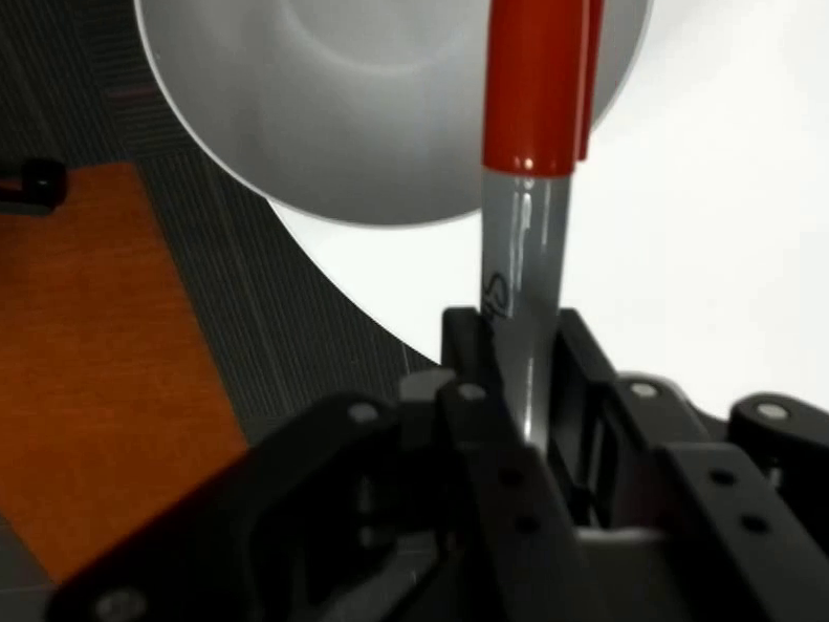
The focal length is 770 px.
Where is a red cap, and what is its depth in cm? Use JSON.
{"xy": [543, 34], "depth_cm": 13.9}
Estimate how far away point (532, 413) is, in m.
0.156
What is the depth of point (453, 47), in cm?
32.4
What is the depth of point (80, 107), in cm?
116.0
